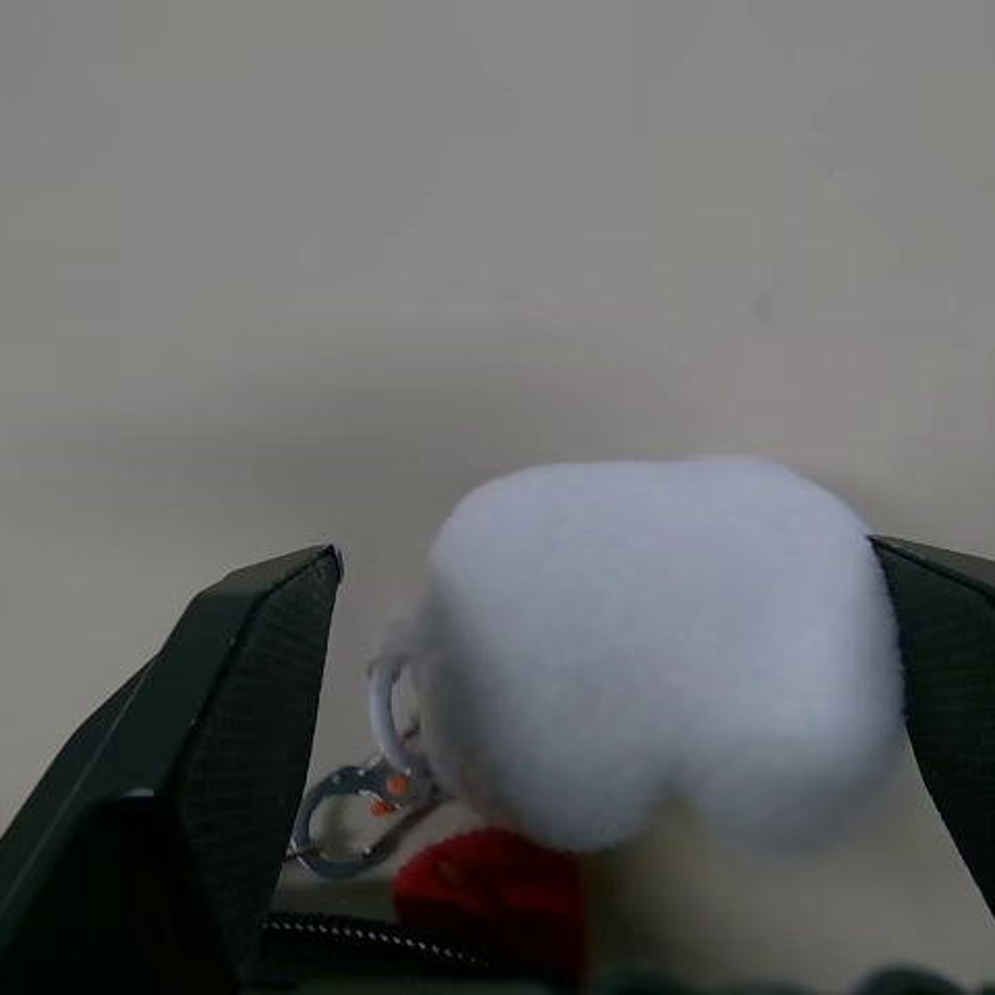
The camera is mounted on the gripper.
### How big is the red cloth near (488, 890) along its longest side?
2.2 cm

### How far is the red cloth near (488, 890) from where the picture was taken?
8.9 cm

